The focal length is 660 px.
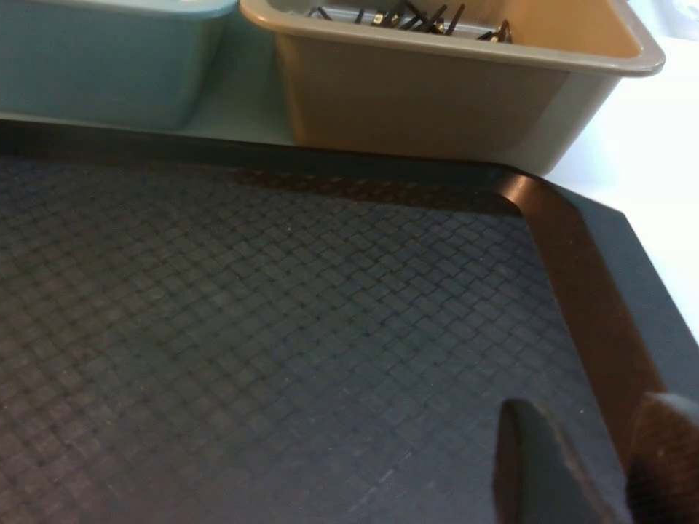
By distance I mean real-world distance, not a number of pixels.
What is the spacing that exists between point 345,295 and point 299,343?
3.7 centimetres

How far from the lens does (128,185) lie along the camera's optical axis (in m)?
0.359

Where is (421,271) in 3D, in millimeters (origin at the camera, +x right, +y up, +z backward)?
(36, -5, -325)

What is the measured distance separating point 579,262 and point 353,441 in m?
0.144

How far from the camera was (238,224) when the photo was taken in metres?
0.343

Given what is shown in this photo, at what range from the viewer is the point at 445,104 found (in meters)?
0.363

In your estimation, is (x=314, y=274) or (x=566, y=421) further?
(x=314, y=274)

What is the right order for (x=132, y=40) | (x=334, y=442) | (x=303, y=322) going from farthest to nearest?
(x=132, y=40), (x=303, y=322), (x=334, y=442)

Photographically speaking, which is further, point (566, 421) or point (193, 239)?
point (193, 239)

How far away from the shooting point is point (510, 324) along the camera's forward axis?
0.302 metres

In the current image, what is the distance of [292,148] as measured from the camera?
38.1 cm

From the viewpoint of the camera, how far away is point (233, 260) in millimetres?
322

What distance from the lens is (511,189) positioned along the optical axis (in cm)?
37.3

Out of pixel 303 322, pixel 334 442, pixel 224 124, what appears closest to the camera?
pixel 334 442

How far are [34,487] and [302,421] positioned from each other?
9.5cm

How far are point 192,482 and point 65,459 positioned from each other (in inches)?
1.82

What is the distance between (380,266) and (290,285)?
4.6 cm

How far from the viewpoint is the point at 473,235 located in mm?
348

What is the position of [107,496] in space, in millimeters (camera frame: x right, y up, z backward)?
(-83, -81, -227)

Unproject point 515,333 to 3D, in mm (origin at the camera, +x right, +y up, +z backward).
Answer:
(75, -33, -298)

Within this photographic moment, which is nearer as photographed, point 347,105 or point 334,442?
point 334,442

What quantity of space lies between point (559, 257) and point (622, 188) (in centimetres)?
10.1

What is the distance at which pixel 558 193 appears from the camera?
35.0 cm
